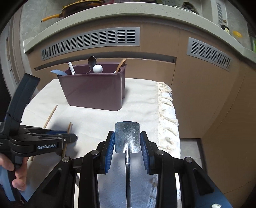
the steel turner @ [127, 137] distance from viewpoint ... 13 centimetres
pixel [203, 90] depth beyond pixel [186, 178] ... 32 centimetres
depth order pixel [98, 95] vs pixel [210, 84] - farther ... pixel [210, 84]
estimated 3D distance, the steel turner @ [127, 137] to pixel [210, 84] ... 48 centimetres
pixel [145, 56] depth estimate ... 35 centimetres
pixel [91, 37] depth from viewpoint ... 31 centimetres
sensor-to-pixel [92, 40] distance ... 32 centimetres
